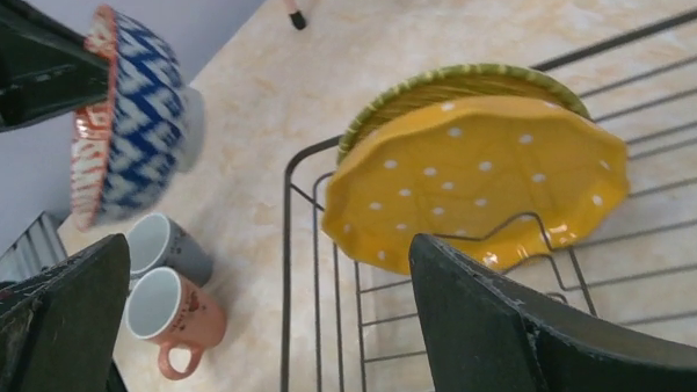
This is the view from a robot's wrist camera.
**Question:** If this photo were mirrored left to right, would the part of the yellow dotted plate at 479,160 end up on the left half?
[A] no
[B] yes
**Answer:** B

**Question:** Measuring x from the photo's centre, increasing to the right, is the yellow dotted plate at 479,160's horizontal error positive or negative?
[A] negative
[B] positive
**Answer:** B

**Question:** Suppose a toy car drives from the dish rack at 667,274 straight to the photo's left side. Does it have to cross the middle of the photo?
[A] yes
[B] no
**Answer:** A

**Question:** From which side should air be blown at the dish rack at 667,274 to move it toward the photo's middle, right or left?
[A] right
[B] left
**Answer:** A

